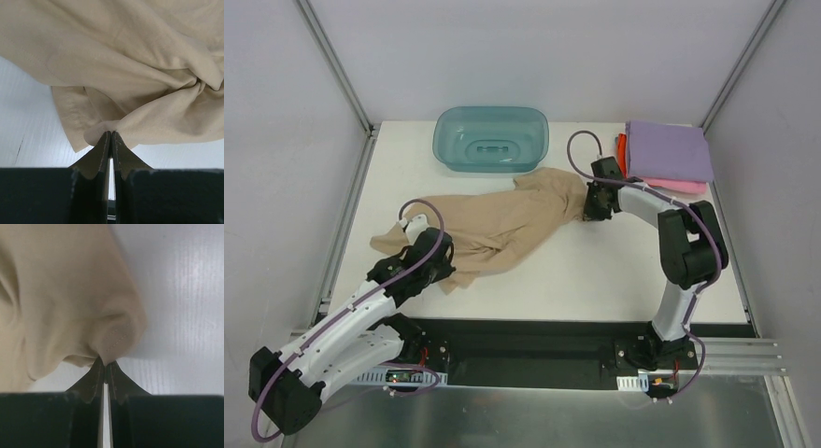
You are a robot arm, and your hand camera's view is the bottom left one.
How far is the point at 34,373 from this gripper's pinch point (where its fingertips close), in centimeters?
7.6

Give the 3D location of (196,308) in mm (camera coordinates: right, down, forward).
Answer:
(59, -19, 128)

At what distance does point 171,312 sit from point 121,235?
0.205 ft

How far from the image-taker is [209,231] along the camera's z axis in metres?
0.108

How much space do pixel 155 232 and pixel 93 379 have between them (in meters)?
0.096

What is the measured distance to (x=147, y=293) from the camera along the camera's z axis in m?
0.130

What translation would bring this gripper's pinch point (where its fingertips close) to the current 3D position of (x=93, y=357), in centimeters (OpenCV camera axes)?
(-1.0, -0.2, 0.3)

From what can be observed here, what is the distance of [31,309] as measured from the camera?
143 mm

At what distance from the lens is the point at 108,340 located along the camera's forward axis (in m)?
0.139

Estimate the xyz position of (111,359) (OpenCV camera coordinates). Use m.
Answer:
(0.000, 0.018, 0.142)

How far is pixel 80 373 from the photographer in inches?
6.87

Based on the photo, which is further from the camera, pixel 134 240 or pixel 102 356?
pixel 102 356

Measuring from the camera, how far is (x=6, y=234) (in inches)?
4.84

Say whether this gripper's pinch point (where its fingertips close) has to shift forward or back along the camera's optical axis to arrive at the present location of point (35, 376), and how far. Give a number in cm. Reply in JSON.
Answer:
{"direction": "forward", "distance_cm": 2.7}

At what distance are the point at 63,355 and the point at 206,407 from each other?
0.138 metres

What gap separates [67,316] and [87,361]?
4.4 cm

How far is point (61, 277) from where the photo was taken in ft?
0.423

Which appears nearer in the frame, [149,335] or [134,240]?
[134,240]

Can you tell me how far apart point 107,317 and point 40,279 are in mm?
56

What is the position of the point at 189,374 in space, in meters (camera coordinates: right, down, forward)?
(0.064, 0.032, 0.151)

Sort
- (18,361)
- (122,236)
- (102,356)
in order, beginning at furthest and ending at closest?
(18,361), (102,356), (122,236)

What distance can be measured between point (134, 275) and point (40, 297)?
7.2 centimetres

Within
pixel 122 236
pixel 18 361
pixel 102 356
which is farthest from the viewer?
pixel 18 361

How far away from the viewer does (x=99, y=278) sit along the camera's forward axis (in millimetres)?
126

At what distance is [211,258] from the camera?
0.114 metres

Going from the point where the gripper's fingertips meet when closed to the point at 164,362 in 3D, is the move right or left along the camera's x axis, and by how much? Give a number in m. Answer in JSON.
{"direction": "right", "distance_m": 0.048}
